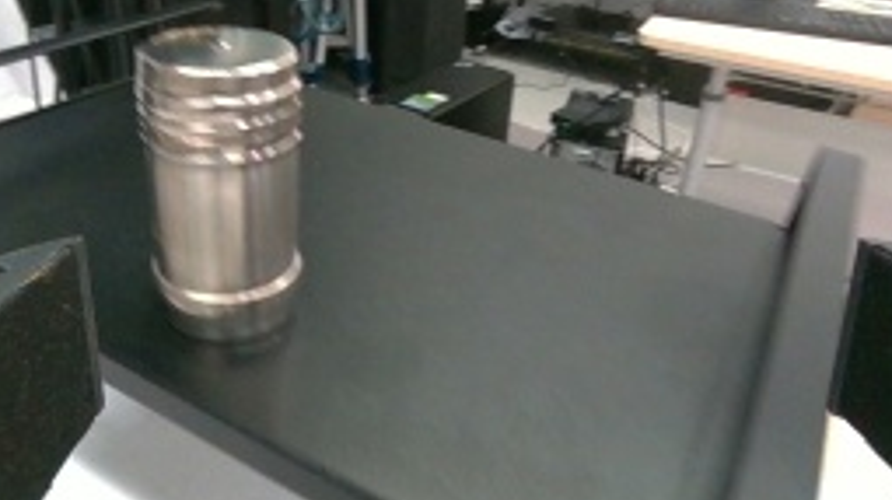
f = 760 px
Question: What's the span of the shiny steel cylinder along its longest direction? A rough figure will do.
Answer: 86 millimeters.

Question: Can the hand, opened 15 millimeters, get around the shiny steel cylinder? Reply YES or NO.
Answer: NO.

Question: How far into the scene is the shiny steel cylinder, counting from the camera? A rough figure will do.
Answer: 179 millimeters.

